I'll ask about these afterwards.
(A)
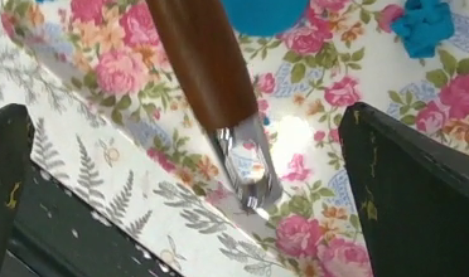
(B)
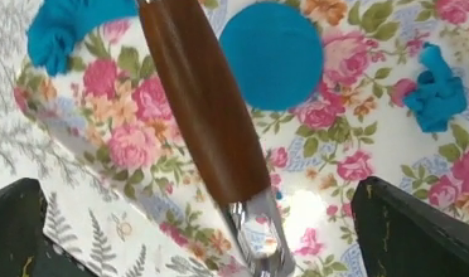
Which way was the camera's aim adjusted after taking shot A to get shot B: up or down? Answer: Up.
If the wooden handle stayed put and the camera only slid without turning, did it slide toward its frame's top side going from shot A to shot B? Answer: Yes.
